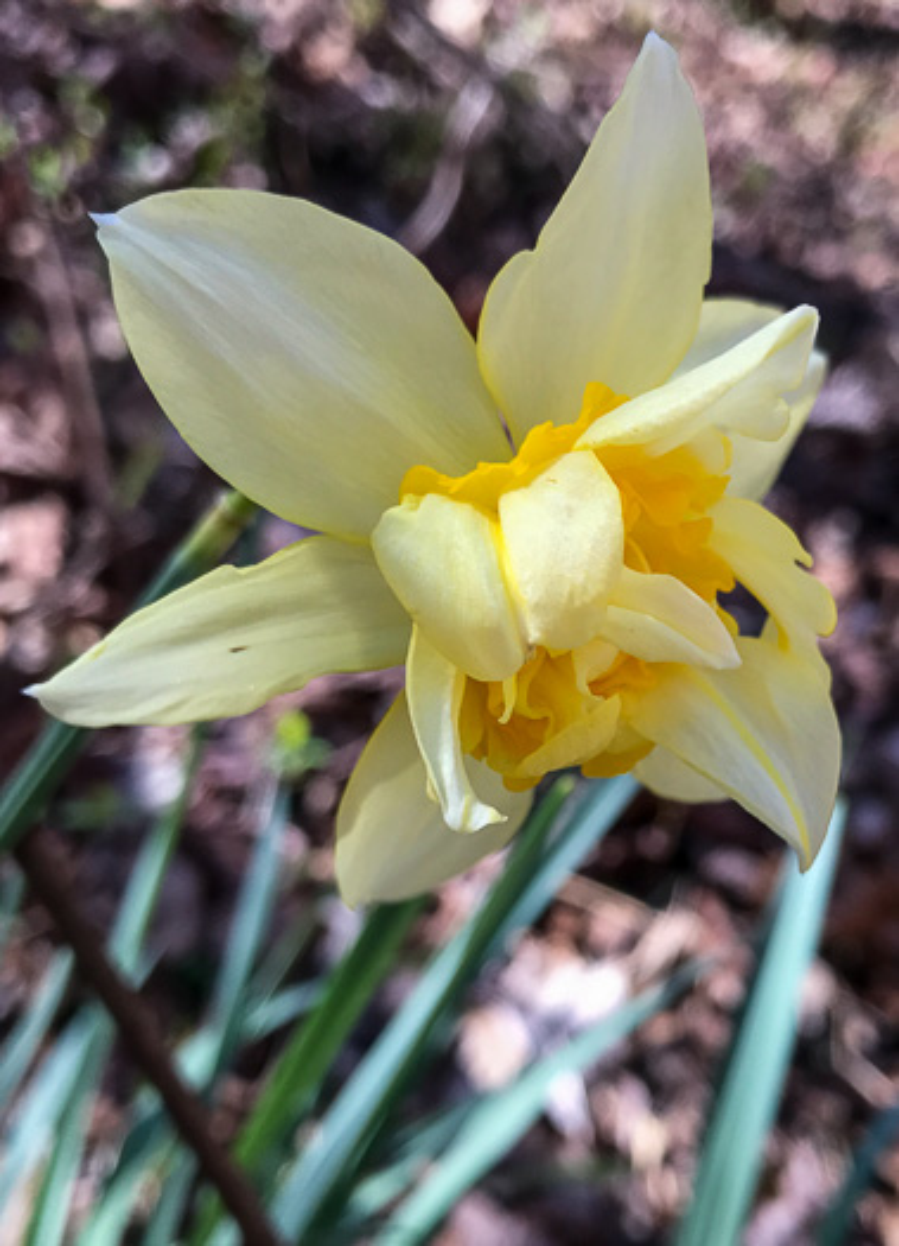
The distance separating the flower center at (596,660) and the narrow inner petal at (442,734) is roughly 0.016 metres.
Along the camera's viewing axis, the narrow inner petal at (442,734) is 0.146 metres out.
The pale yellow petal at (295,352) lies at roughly 0.152 metres from the camera.
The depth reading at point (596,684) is 0.153 metres.
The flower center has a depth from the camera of 0.151 metres.
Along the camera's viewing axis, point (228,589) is 0.151 metres out.
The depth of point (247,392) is 0.151 metres.
